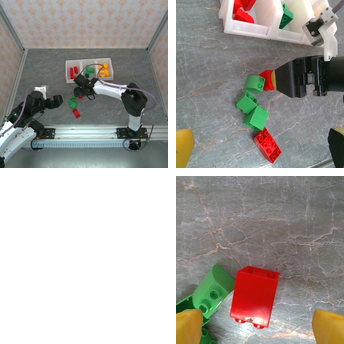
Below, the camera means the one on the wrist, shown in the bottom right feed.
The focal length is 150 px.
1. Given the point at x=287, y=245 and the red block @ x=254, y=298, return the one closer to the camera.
the red block @ x=254, y=298
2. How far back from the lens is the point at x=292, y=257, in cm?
13.6 centimeters
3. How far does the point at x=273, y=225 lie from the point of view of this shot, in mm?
136 millimeters
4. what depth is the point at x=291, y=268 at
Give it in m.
0.137 meters
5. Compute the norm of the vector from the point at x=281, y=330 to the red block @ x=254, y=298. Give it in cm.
5.6 centimeters
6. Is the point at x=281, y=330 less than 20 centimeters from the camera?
yep
